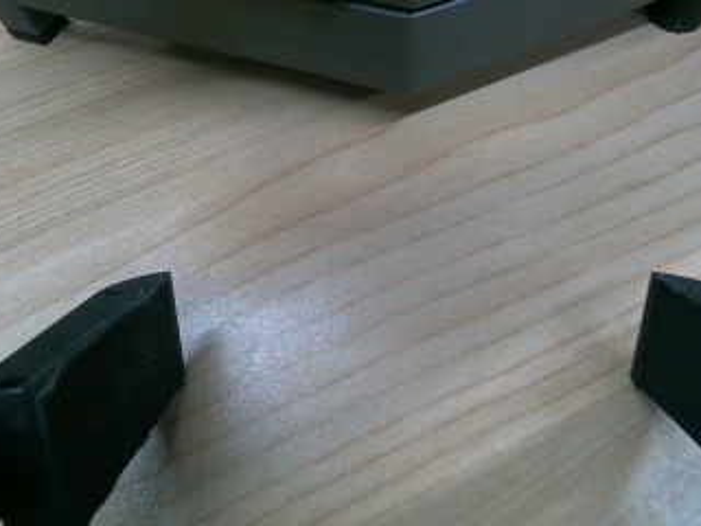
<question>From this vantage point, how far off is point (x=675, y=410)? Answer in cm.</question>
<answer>8.0 cm.</answer>
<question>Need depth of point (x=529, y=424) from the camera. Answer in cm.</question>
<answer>10.6 cm.</answer>
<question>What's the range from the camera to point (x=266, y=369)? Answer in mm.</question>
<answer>114 mm.</answer>
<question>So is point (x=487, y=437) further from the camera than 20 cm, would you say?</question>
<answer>No.</answer>
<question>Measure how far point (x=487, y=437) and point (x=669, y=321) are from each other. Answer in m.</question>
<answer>0.046 m.</answer>
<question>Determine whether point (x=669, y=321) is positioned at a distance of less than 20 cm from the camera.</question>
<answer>Yes.</answer>
